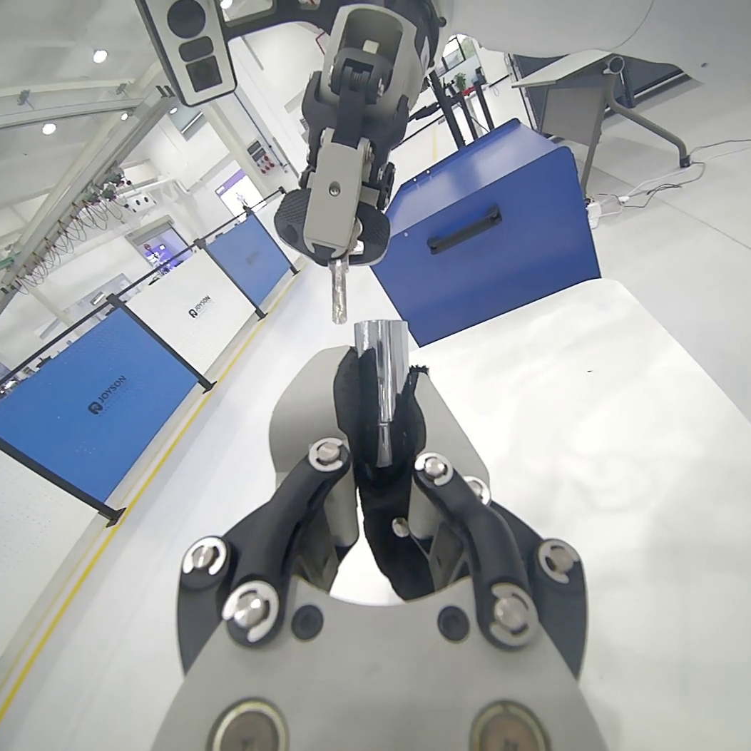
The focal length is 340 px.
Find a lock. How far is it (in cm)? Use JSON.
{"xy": [380, 351], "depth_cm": 12.0}
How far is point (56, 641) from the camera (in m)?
1.679
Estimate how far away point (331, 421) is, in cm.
9.7
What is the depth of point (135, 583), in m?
1.703
